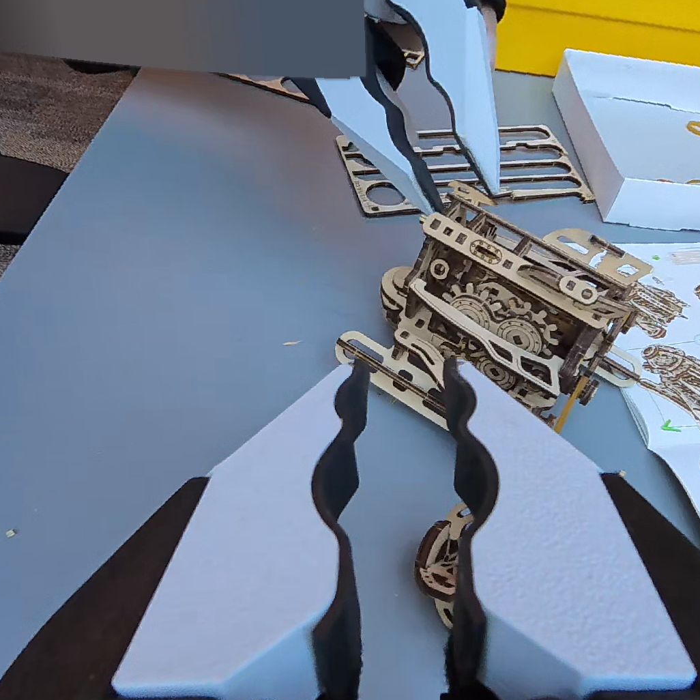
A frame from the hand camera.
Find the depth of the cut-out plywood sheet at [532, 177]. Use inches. 15 inches, roughly.
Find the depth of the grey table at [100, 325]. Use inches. 11 inches, roughly.
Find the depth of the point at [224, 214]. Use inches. 14 inches, roughly.
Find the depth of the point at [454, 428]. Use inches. 5 inches, roughly.
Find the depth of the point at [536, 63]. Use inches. 20 inches, roughly.
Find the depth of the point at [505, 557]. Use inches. 3 inches, roughly.
